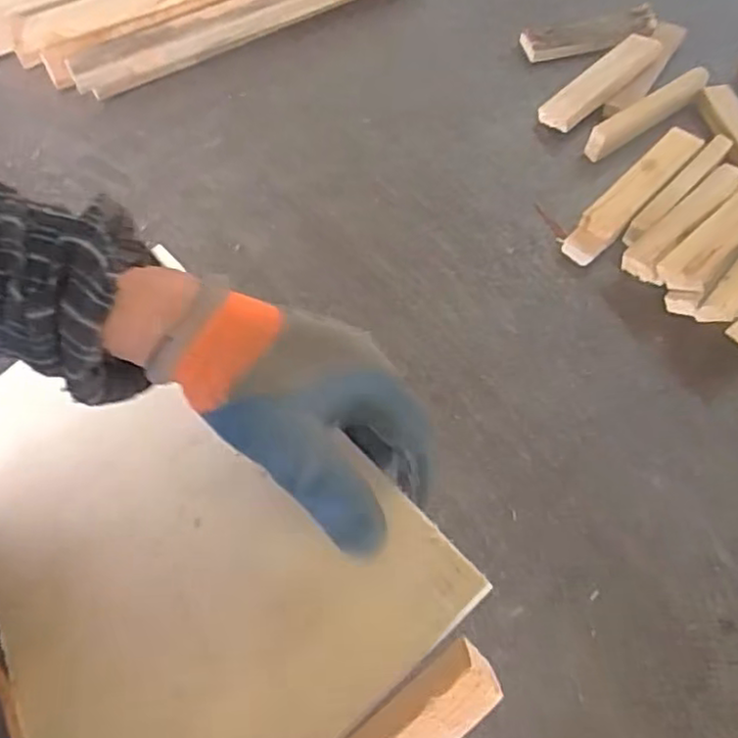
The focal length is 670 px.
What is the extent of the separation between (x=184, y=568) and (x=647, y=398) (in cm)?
41.8

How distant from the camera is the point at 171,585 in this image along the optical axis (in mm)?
364

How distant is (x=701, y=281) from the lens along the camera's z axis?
0.59 metres

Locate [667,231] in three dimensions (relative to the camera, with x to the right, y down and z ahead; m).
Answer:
(0.277, -0.128, 0.620)

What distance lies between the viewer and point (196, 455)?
1.356ft

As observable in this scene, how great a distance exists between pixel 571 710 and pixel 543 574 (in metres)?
0.10

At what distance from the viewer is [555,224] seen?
0.66 m

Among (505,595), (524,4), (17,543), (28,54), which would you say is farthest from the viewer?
(524,4)

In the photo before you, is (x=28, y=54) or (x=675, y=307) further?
(x=28, y=54)

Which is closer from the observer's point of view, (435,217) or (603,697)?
(603,697)

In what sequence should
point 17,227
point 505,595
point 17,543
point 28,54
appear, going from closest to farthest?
point 17,227 < point 17,543 < point 505,595 < point 28,54

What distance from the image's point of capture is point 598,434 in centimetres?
57.0

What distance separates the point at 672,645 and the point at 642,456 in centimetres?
14.7

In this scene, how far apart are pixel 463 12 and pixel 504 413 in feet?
1.73

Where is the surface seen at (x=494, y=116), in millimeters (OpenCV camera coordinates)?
(138, -277, 732)

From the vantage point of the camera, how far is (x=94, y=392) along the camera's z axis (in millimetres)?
316

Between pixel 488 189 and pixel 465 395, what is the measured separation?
0.23 metres

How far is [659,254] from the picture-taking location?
608 mm

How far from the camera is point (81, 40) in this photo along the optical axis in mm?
725

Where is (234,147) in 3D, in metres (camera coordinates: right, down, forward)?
(-0.145, -0.238, 0.716)

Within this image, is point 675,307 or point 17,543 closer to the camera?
point 17,543

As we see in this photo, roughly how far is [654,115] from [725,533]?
0.44 m

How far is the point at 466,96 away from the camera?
0.74m
